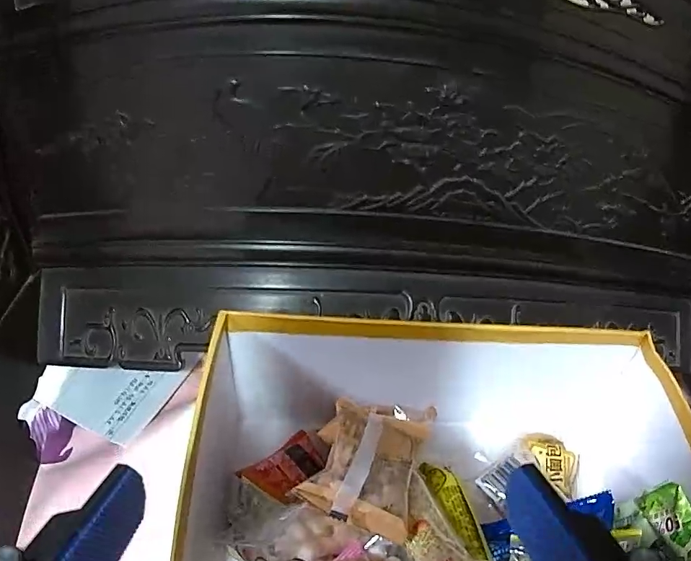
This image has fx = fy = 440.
**Question:** Which is nearer in depth, pixel (x=299, y=422) or the yellow-rimmed white box at (x=294, y=329)?
**Answer:** yellow-rimmed white box at (x=294, y=329)

**Question:** From this vantage point, how far off is the pale paper (cm)? No need to be exact. Just the number.
**Answer:** 33

